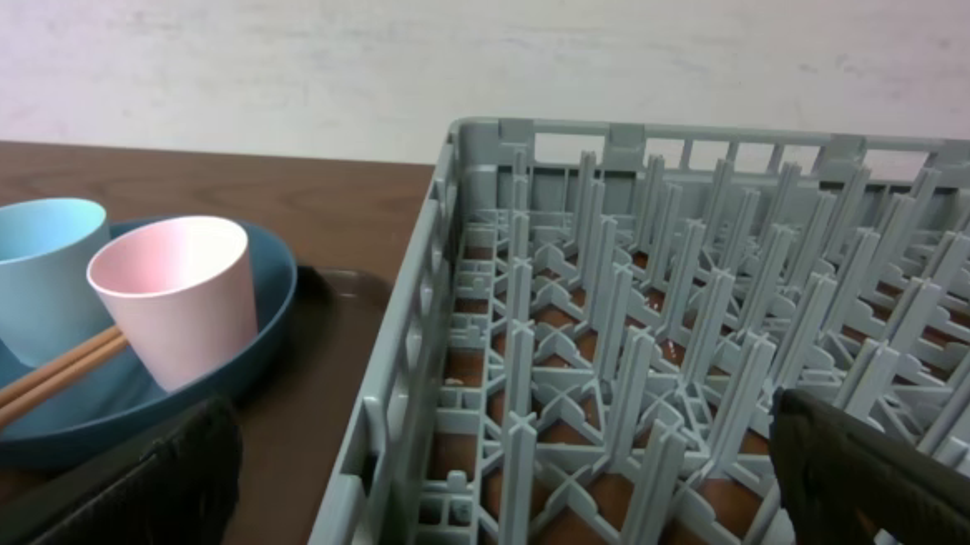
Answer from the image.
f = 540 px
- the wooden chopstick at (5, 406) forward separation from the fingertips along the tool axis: 11.3 centimeters
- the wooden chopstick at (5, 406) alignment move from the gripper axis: 21.8 centimeters left and 9.3 centimeters down
